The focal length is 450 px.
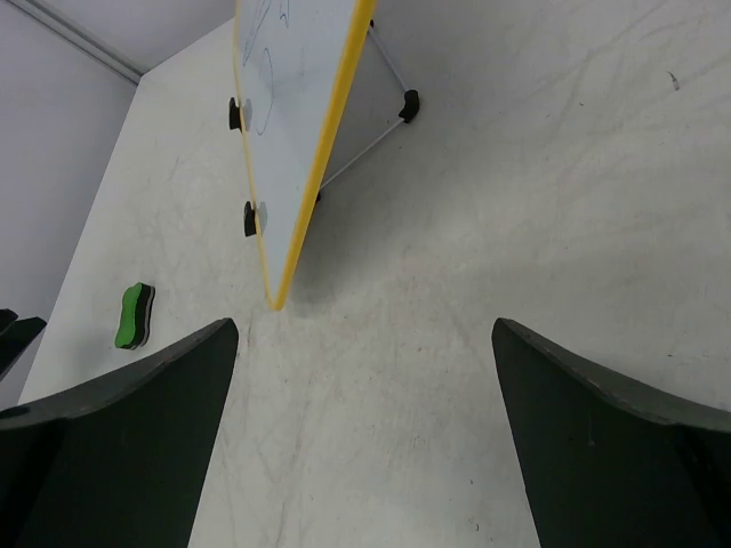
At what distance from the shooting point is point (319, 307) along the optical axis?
334 mm

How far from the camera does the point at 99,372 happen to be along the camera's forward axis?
20.69 inches

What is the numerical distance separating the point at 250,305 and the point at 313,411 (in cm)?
12.4

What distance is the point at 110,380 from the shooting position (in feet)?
0.305

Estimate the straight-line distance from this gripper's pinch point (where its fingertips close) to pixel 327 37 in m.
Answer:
0.128

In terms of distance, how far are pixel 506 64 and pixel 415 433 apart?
247 millimetres

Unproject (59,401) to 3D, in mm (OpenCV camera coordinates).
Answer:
(-56, 22, 80)

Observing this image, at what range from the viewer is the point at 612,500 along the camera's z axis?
0.257 feet

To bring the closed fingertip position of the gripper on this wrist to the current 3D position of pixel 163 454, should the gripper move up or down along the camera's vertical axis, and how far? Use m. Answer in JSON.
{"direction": "down", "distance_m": 0.022}

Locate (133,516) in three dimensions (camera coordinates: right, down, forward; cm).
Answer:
(-4.6, 4.7, 8.7)

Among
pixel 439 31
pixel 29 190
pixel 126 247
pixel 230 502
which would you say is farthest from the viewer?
pixel 29 190

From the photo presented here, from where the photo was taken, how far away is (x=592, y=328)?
0.215 metres

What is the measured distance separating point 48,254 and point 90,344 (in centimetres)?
27.1

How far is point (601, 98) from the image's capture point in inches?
9.81

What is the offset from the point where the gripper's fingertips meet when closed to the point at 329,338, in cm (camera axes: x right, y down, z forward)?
(-2.5, 2.4, 16.8)

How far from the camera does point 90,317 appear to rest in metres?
0.597

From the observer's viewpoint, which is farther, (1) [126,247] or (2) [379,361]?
(1) [126,247]

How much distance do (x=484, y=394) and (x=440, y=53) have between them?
0.259 m

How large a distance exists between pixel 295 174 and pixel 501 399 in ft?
0.534

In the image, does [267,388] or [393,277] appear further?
[267,388]

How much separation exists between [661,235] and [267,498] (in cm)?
28.6

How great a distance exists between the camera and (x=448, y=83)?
32.7 centimetres

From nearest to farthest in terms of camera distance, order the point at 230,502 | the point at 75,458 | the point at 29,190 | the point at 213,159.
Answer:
the point at 75,458
the point at 230,502
the point at 213,159
the point at 29,190

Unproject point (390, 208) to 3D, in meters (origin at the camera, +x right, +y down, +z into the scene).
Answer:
(0.017, -0.052, 0.322)

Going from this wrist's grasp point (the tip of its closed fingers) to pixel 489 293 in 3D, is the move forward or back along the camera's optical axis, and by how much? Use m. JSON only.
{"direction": "forward", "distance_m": 0.104}

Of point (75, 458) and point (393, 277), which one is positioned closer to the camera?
point (75, 458)

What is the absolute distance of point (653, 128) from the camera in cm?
22.7
